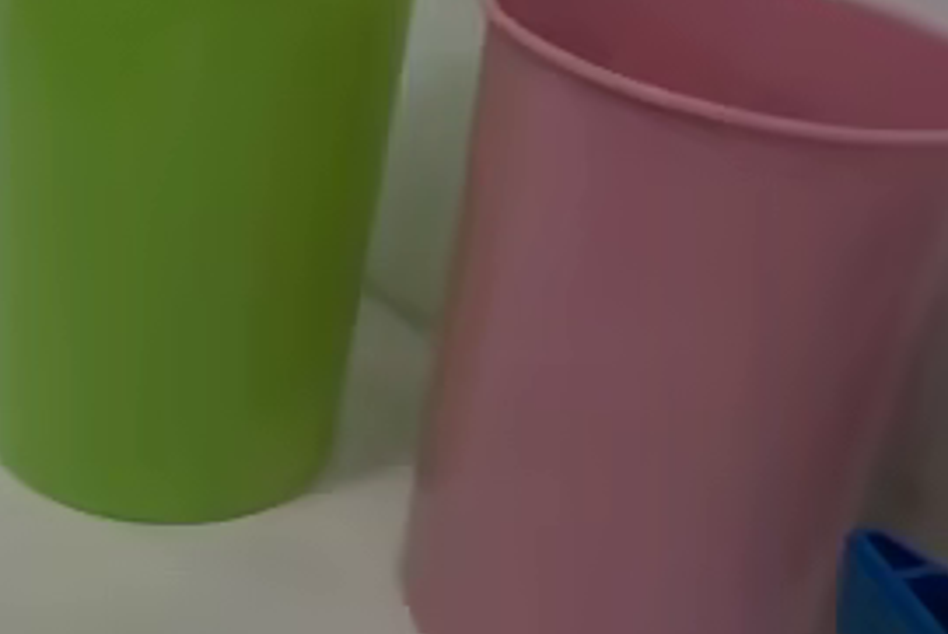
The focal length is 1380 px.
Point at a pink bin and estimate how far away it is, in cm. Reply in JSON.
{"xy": [701, 362], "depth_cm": 38.6}
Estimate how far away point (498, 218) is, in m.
0.416
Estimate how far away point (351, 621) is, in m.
0.483
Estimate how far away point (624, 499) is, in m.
0.411
